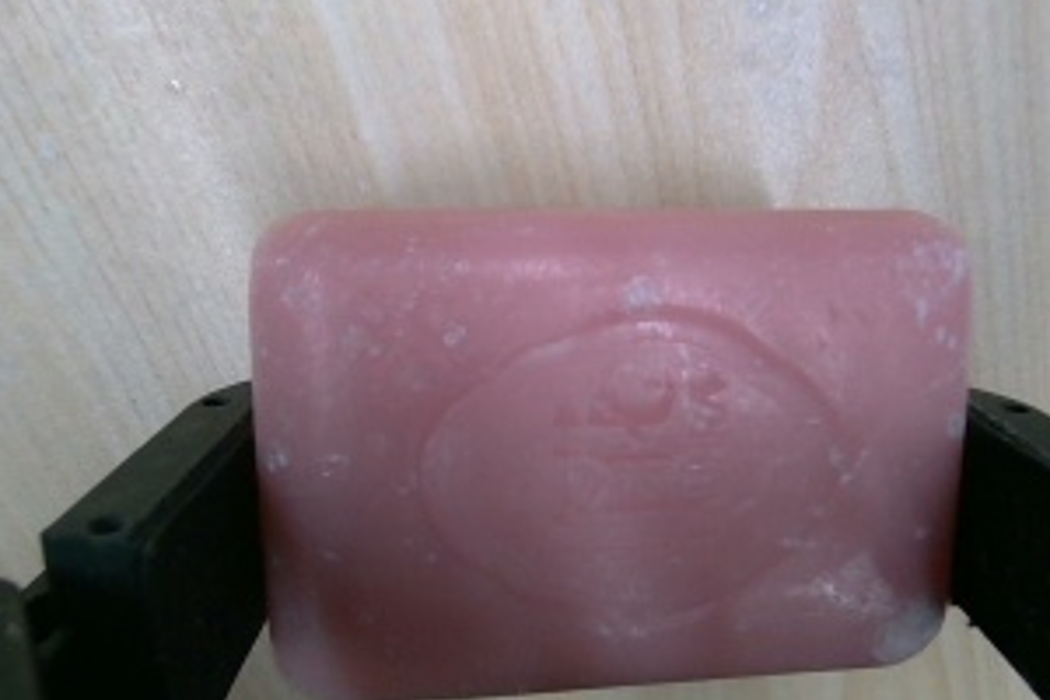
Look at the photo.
width check, the soap vs 10 centimetres: is it wider
(A) No
(B) Yes
A
What does the soap measure lengthwise?
(A) 34 centimetres
(B) 3 centimetres
(C) 16 centimetres
(D) 7 centimetres
D
